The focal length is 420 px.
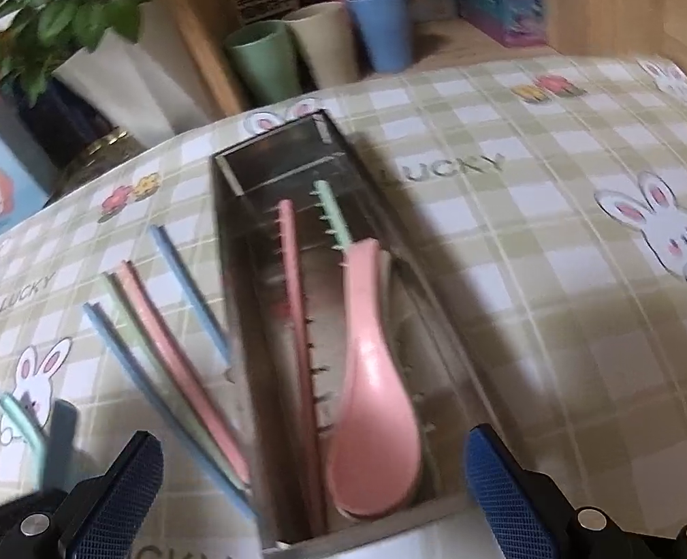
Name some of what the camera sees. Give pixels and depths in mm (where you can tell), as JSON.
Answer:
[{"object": "metal box", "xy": [248, 255]}, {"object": "pink spoon", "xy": [372, 392], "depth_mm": 171}, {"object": "tablecloth", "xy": [622, 351], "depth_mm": 171}]

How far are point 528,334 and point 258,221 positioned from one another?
20.0 centimetres

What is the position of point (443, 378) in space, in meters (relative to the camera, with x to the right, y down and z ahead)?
(0.047, 0.045, 0.189)

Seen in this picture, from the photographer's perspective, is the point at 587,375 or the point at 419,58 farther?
the point at 419,58

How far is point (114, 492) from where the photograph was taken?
7.5cm

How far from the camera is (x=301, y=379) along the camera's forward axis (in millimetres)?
204

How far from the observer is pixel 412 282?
0.202 meters

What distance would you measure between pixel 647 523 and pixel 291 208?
0.280 m

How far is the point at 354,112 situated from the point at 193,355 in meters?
0.265

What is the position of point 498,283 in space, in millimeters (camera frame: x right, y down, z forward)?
(83, 1, 215)

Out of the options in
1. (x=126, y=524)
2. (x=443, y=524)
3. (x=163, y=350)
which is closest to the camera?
(x=126, y=524)

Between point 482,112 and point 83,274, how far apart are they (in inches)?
14.92

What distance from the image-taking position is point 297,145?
319mm

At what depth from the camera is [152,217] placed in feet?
1.148

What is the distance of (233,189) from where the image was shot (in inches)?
12.65

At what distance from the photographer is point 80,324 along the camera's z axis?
0.284m

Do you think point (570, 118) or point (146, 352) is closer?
point (146, 352)

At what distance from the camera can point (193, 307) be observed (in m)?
0.258
